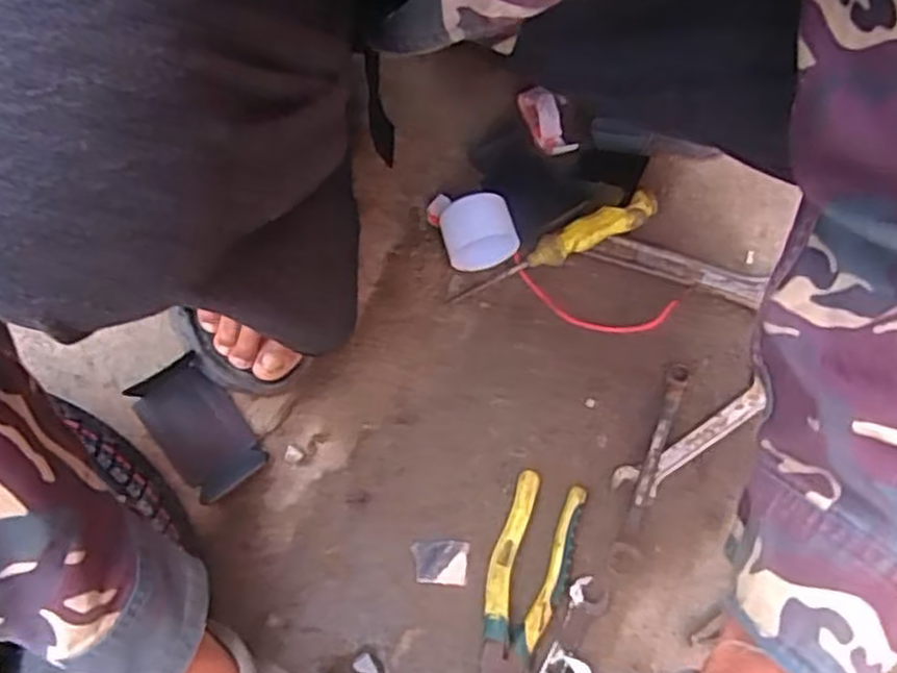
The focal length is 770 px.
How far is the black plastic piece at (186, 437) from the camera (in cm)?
58.6
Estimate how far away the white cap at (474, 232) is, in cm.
64.7
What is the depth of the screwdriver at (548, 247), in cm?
65.4
